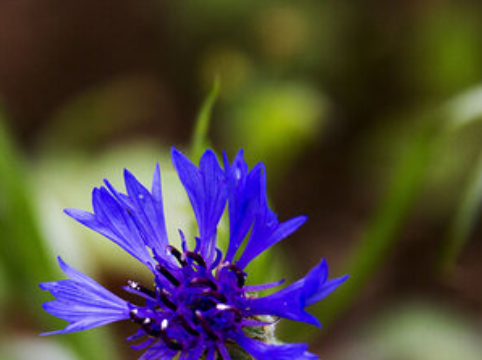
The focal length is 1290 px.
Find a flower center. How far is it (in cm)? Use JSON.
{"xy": [190, 301], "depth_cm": 16.7}
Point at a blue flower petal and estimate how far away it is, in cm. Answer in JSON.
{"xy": [204, 196], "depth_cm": 16.6}
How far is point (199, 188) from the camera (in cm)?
16.5
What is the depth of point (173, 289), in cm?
17.0
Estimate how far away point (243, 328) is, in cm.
16.7
